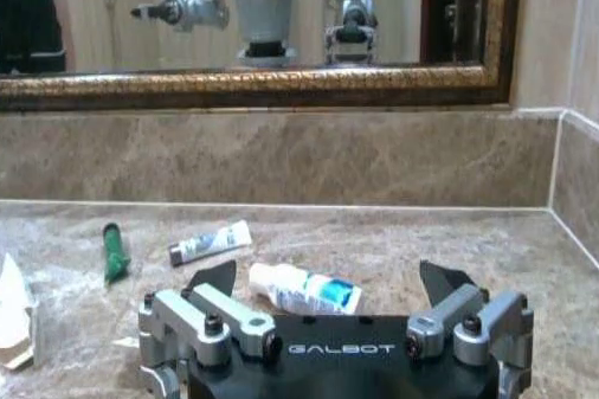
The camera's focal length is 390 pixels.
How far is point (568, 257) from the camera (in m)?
0.518
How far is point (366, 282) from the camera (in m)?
0.494
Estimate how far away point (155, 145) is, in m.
0.673
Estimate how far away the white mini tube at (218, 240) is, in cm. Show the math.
True size: about 11.6 cm
Edge pixels: (169, 255), (249, 231)
Apparent size = sqrt((249 - 169)^2 + (255 - 231)^2) = 84 px
Depth = focal length * true size / apparent size = 390 * 11.6 / 84 = 53.9 cm
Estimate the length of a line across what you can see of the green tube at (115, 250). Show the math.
True size: about 8.0 cm
Edge pixels: (115, 224), (117, 278)
Apparent size = sqrt((117 - 115)^2 + (278 - 224)^2) = 54 px
